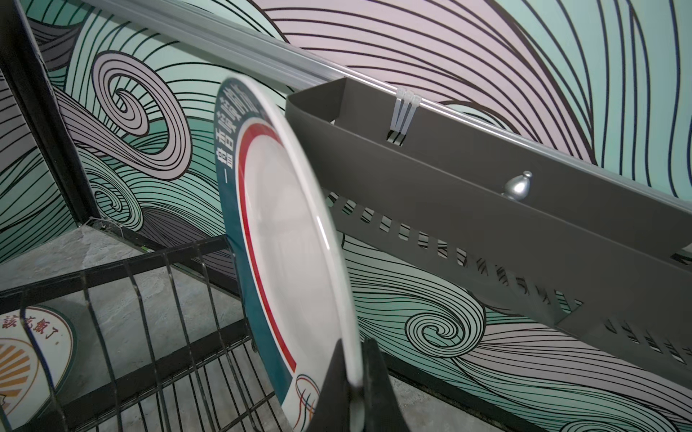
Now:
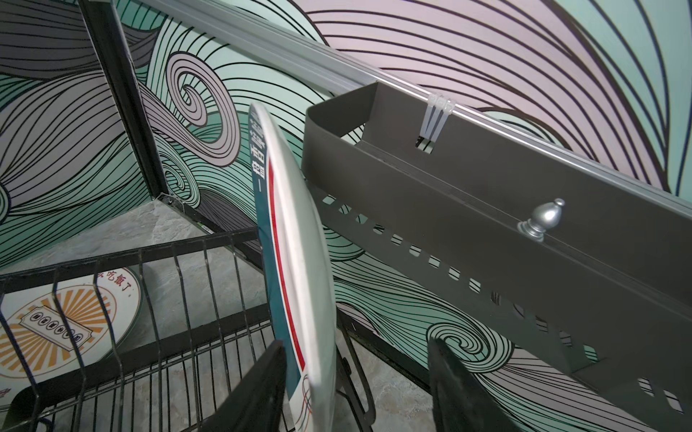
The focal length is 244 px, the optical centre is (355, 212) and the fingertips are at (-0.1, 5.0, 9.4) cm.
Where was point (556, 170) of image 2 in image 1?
[512, 151]
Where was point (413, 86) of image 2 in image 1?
[380, 82]
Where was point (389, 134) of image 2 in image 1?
[362, 128]
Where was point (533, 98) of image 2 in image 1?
[487, 91]
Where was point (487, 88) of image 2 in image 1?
[447, 83]
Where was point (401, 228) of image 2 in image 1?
[391, 210]
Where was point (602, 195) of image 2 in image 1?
[551, 170]
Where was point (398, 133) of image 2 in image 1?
[371, 126]
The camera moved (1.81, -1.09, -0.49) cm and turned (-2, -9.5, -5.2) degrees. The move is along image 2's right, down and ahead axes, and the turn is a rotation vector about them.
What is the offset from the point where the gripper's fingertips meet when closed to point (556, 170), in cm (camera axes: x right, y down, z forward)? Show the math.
Same point in image 1: (512, 151)
Lens distortion: small
With the camera's turn undone = (512, 151) rotated by (2, 9.5, 5.2) degrees = (585, 151)
Parallax in x = 585 − 556 = 29 px
Pixels from centre = 585 − 355 = 230 px
Depth = (focal length × move right − pixels from centre × move ahead) / parallax = (244 × 1.81 − 230 × (-0.49)) / 29 = (441.64 − (-112.7)) / 29 = 554.34 / 29 = 19.1 cm
Right of the camera ≈ 15.7 cm
Down from the camera ≈ -3.1 cm
From the fingertips = (right, down, depth) − fingertips = (15.7, -3.1, 19.1) − (-0.1, 5.0, 9.4) = (15.8, -8.1, 9.7) cm
Between the fingers? no
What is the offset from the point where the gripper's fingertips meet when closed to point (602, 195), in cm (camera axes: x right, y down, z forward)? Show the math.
Same point in image 1: (551, 170)
Lens distortion: small
With the camera's turn undone = (551, 170) rotated by (2, 9.5, 5.2) degrees = (634, 176)
Parallax in x = 634 − 602 = 32 px
Pixels from centre = 634 − 355 = 279 px
Depth = (focal length × move right − pixels from centre × move ahead) / parallax = (244 × 1.81 − 279 × (-0.49)) / 32 = (441.64 − (-136.71)) / 32 = 578.35 / 32 = 18.1 cm
Right of the camera = (x − centre x) × depth / focal length = (602 − 355) × 18.1 / 244 = 18.3 cm
Down from the camera = (y − centre y) × depth / focal length = (195 − 212) × 18.1 / 244 = -1.3 cm
From the fingertips = (right, down, depth) − fingertips = (18.3, -1.3, 18.1) − (-0.1, 5.0, 9.4) = (18.4, -6.3, 8.7) cm
Between the fingers? no
